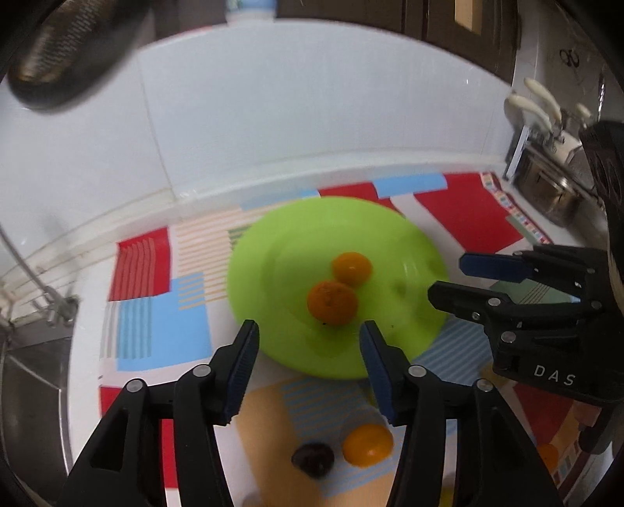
From where this photo was taken, how far away is the surface at (322, 352)? [mm] A rough figure will do. 173 mm
What distance separates the dark round fruit seen at (312, 458) from the round lime-green plastic plate seen at (273, 312)? [mm] A rough figure will do. 121 mm
Is the round lime-green plastic plate seen at (273, 312) nearer the camera than the dark round fruit seen at (312, 458), or is it the reverse? the dark round fruit
the depth at the surface at (251, 214)? [mm] A rough figure will do. 285 mm
Compared with the surface at (350, 148), is the surface at (454, 444) farther from the camera? Write 1 for yes and 0 for no. 0
What's the camera depth reading for the surface at (114, 343)? [mm] A rough figure will do. 169 mm
